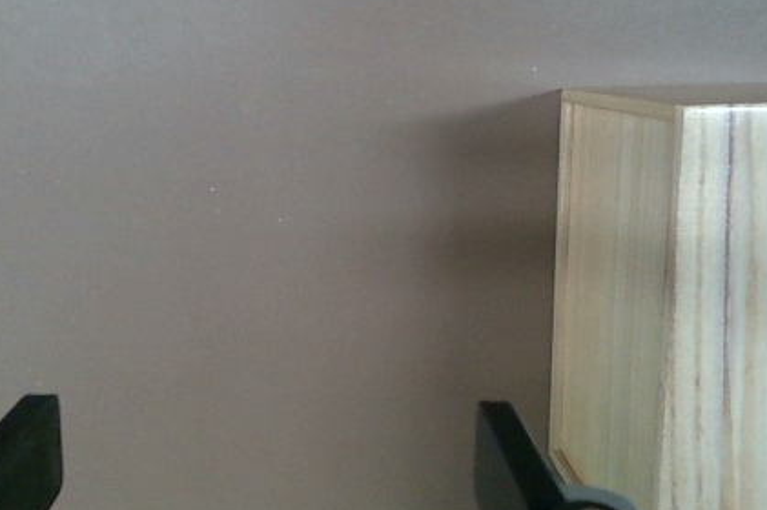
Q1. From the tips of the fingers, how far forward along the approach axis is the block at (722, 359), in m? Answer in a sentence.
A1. Only counting the approach direction, the block at (722, 359) is forward of the fingertip plane by 0.26 m.

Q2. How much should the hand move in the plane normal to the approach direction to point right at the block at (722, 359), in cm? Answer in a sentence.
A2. Move the gripper 26 cm to the right and 7 cm down.

